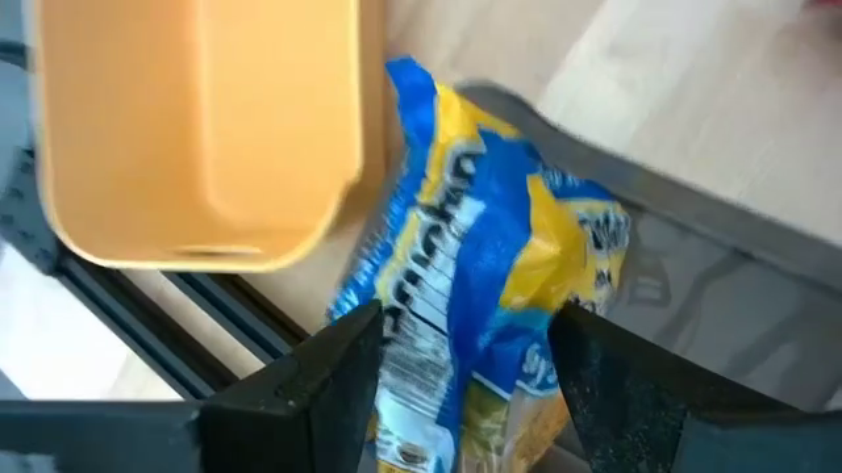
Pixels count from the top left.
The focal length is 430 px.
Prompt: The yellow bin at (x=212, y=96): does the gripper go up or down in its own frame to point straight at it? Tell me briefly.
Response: Move up.

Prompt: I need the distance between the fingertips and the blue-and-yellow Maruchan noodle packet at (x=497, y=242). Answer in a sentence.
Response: The distance from the fingertips to the blue-and-yellow Maruchan noodle packet at (x=497, y=242) is 2.3 cm.

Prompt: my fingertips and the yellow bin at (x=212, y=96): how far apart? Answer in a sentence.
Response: Measured from the fingertips, the yellow bin at (x=212, y=96) is 22.4 cm away.

